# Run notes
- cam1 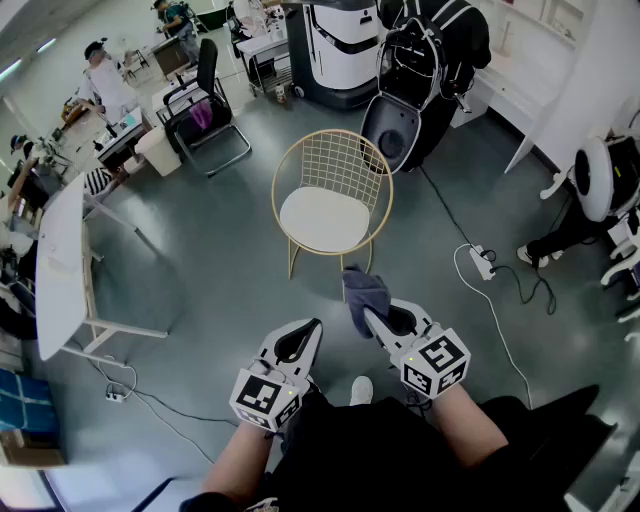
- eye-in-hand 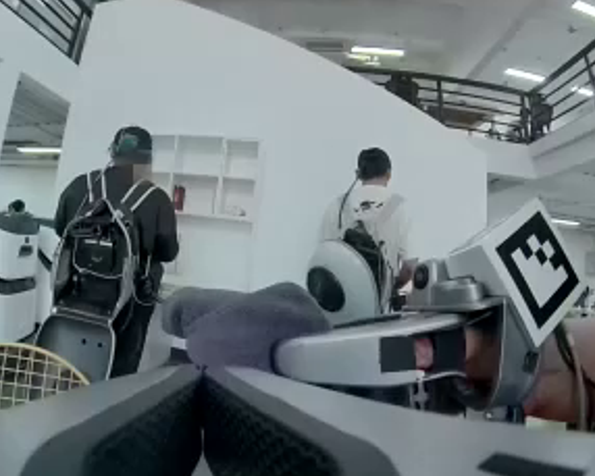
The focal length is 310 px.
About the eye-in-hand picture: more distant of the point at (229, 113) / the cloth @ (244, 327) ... point at (229, 113)
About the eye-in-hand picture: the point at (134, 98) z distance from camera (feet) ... 8
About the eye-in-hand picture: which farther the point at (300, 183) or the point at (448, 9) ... point at (448, 9)
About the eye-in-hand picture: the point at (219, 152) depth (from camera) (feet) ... 8
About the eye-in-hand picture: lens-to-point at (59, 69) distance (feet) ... 7
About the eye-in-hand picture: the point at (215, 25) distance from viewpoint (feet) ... 8
